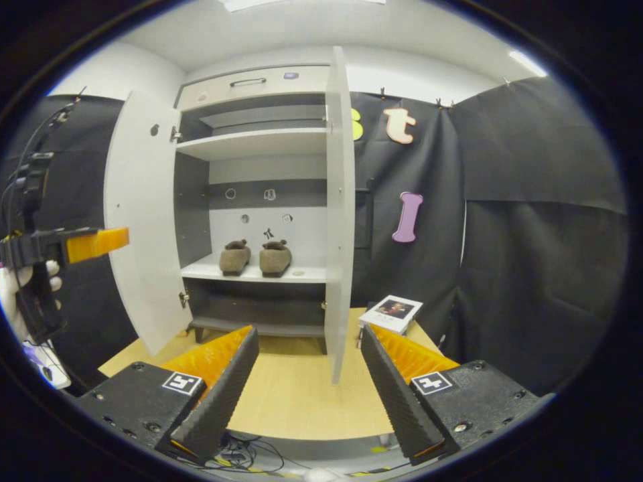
Q1. is the light wooden floor at pixel (293, 381) behind the book at pixel (391, 312) depth-wise
Reply YES or NO.
A1. NO

Q2. How far away from the viewer does pixel (249, 351) sit? Tell me briefly.
A2. 0.116 m from the camera.

Q3. What distance is there between the light wooden floor at pixel (293, 381) and the book at pixel (391, 312)? Tell me briefly.
A3. Somewhere around 0.478 m.

Q4. Please tell me the depth of pixel (325, 345) as seen from the camera. Answer in a sentence.
A4. It's 0.666 m away.

Q5. Measure the straight-line distance from pixel (441, 301) to pixel (325, 345). Answer in a sentence.
A5. The distance is about 0.846 m.

Q6. What is the depth value of pixel (441, 301)? Answer in a sentence.
A6. I'd say 1.110 m.

